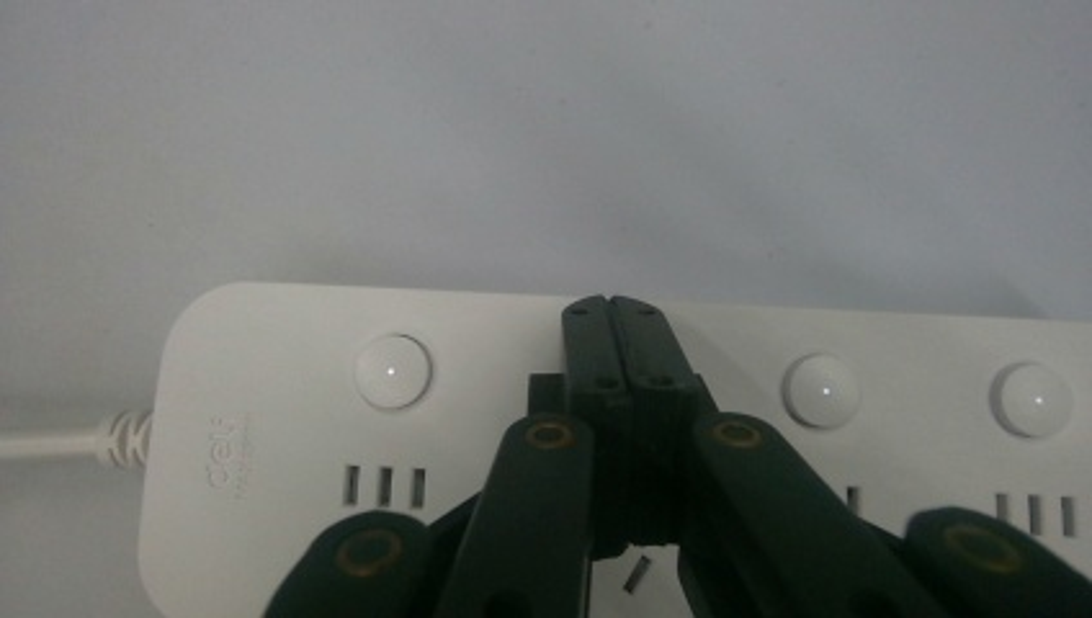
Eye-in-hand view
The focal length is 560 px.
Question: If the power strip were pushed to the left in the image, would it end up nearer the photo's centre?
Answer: no

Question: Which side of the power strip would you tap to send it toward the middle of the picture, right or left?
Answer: left

